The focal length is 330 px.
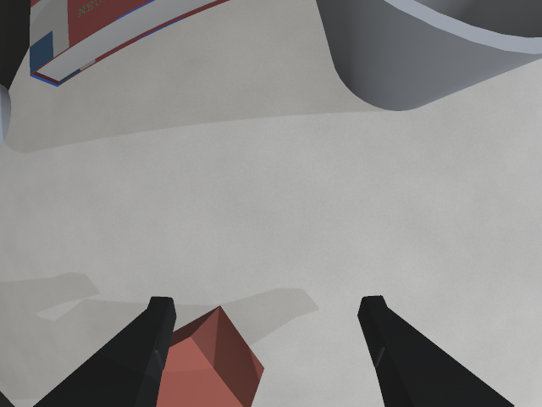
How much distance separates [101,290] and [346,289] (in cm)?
11.1

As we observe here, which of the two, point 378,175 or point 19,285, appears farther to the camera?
point 19,285

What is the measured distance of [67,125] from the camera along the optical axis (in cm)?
14.0

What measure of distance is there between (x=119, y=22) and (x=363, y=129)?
11.3 cm

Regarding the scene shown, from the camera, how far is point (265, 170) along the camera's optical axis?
12.7cm

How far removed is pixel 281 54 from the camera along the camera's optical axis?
4.92 inches

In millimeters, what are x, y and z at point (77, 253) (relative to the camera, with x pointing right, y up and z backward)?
(-94, -24, -140)

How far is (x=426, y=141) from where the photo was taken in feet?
0.385

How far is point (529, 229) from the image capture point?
0.364 feet

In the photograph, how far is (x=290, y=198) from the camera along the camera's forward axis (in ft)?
0.411

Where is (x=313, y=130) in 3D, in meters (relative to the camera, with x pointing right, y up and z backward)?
(0.016, 0.028, -0.124)

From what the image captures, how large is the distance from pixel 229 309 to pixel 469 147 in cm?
11.8

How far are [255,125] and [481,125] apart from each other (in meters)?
0.093

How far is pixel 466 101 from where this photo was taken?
0.114 m

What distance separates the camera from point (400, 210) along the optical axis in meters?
0.119

